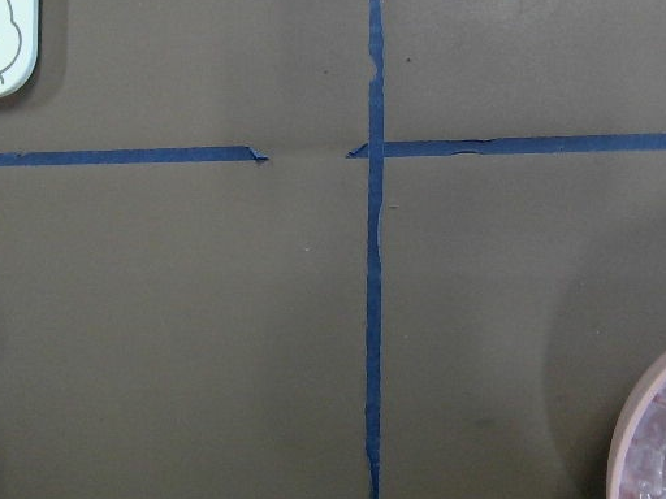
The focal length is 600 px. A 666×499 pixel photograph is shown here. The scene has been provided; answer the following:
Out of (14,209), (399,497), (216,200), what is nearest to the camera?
(399,497)

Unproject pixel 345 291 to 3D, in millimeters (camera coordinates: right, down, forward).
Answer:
(8, 27, 393)

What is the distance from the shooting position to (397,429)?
38.6 centimetres

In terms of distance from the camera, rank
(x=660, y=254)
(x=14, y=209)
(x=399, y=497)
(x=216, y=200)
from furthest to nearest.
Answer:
1. (x=14, y=209)
2. (x=216, y=200)
3. (x=399, y=497)
4. (x=660, y=254)

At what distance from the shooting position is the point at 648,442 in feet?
1.008

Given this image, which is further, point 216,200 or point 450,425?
point 216,200

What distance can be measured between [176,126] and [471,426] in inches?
10.99

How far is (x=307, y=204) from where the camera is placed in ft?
1.306

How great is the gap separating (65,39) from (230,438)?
12.12 inches

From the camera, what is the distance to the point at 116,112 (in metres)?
0.426

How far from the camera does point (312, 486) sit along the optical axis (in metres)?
0.397

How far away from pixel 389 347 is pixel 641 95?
0.218 metres

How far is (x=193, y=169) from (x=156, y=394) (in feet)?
0.516

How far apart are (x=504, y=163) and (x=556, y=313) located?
9.8 centimetres

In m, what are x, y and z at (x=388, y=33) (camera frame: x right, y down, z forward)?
(0.036, -0.141, 0.387)

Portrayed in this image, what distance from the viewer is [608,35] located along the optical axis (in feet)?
1.183

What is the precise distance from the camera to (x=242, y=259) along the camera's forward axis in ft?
1.335

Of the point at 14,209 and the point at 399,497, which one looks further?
the point at 14,209

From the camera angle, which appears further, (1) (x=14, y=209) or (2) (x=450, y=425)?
(1) (x=14, y=209)

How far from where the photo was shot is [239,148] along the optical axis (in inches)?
16.04

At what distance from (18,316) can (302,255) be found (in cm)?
21.7

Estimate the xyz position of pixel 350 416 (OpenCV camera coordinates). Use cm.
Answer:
(1.1, 10.8, 39.2)

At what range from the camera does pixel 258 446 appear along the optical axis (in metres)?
0.404
